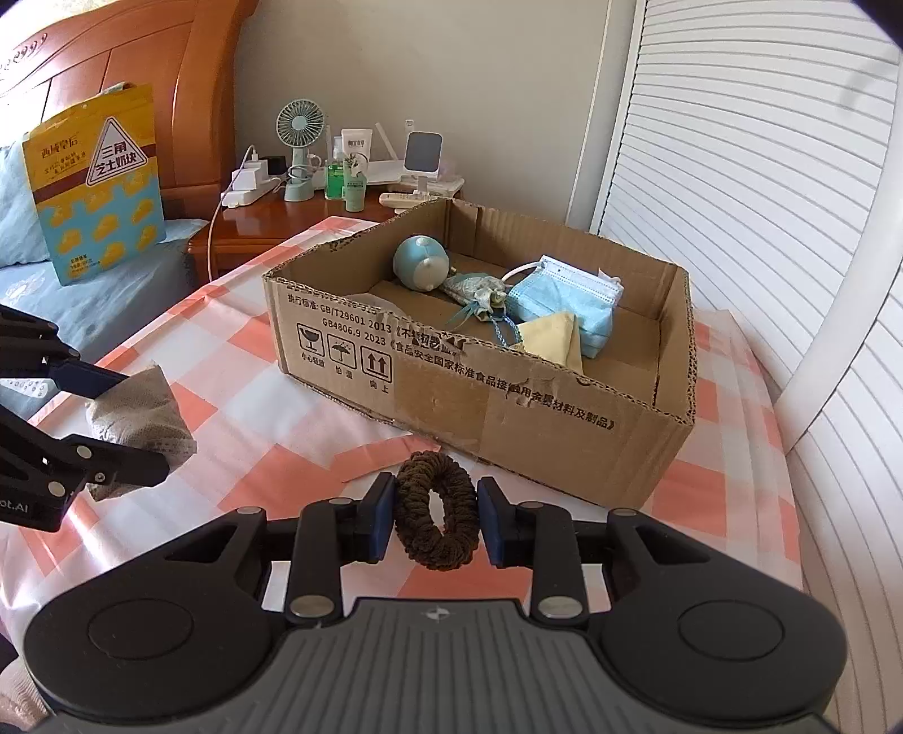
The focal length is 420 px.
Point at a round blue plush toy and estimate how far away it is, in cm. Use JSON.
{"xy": [421, 261], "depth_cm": 33.0}
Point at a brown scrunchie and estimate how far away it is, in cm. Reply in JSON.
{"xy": [434, 549], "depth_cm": 12.5}
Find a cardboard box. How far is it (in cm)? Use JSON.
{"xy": [600, 437], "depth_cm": 19.1}
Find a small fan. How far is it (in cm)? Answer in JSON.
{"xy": [299, 123], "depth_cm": 67.3}
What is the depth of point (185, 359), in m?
0.293
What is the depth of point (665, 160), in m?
0.594
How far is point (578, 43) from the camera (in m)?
0.677
